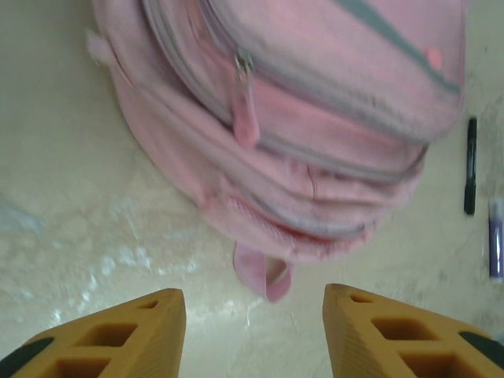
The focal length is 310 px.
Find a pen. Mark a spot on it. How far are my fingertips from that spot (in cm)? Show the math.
Where the fingertips would meet: pixel (251, 299), depth ≈ 9.4 cm
Pen: pixel (470, 165), depth ≈ 43.1 cm
Forward = object depth − fingertip depth = 43.1 − 9.4 = 33.7 cm
Right of the fingertips ≈ 31.4 cm
Down from the fingertips ≈ -6.4 cm
Total distance = √(forward² + right² + down²) = √(33.7² + 31.4² + (-6.4)²) = 46.5 cm
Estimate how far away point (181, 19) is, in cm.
13.9
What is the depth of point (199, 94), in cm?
15.0
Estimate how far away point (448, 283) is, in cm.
41.4
